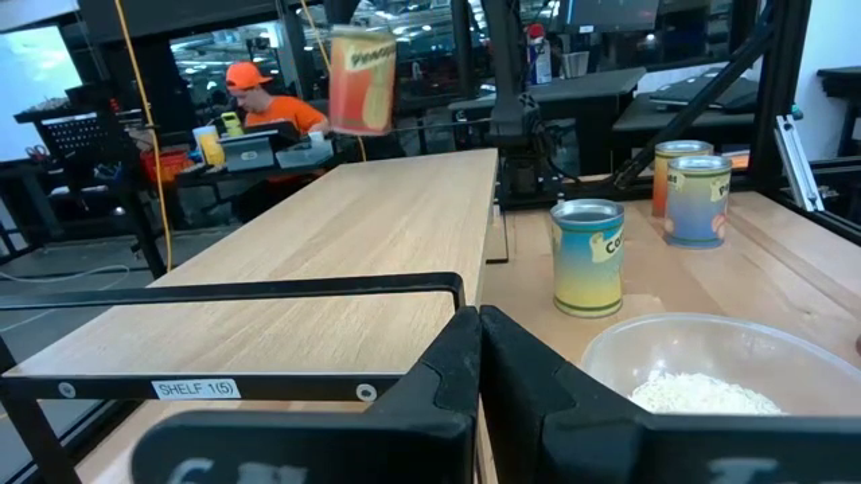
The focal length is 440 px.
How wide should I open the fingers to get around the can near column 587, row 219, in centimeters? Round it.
Probably around 6 centimeters.
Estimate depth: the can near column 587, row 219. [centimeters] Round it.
Around 40 centimeters.
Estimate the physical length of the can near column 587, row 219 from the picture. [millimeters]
Roughly 114 millimeters at its longest.
